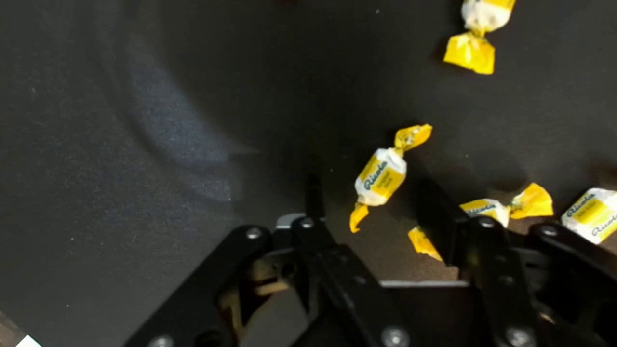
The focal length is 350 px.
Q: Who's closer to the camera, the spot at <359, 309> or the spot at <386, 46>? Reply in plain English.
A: Looks like the spot at <359, 309>.
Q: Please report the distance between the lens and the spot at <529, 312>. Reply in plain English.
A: 7.5 cm.
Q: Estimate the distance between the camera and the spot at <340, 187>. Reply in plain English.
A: I'd estimate 16.8 cm.
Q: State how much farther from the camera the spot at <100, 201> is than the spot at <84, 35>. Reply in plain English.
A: I'd say 2.5 cm.
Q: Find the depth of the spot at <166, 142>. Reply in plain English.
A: It's 16.1 cm away.
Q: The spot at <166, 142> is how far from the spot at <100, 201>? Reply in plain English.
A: Estimated: 4.6 cm.
